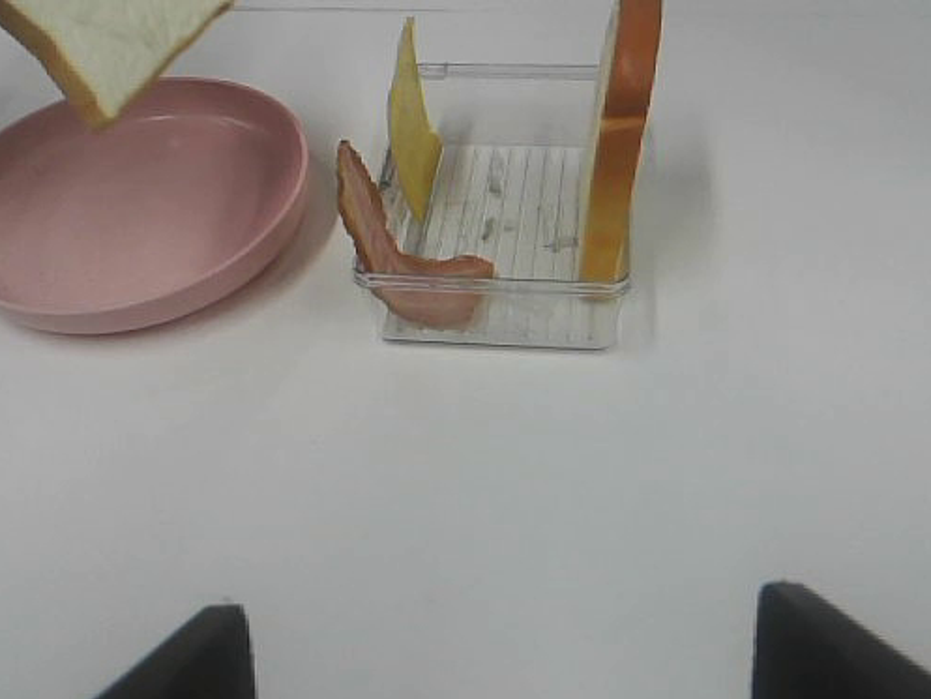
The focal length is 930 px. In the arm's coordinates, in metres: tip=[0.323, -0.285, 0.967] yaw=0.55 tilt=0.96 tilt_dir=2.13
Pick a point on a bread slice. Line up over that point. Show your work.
Bread slice: pixel (632, 38)
Spot straight below the gripper: below the picture
Error right in the picture ≈ 0.067 m
Error up in the picture ≈ 0.327 m
Picture right, in the arm's axes = (cos(yaw), sin(yaw)) = (cos(0.55), sin(0.55)) = (0.853, 0.523)
Picture up, in the arm's axes = (-sin(yaw), cos(yaw)) = (-0.523, 0.853)
Move = error right × picture right + error up × picture up = 0.067 × (0.853, 0.523) + 0.327 × (-0.523, 0.853) = (-0.114, 0.314) m
New position = tip + move = (0.323, -0.285) + (-0.114, 0.314) = (0.209, 0.029) m
Distance to move = √((-0.114)² + 0.314²) = 0.334 m
Lined up already (within 0.02 m)? 0.334 ≥ 0.02, so no
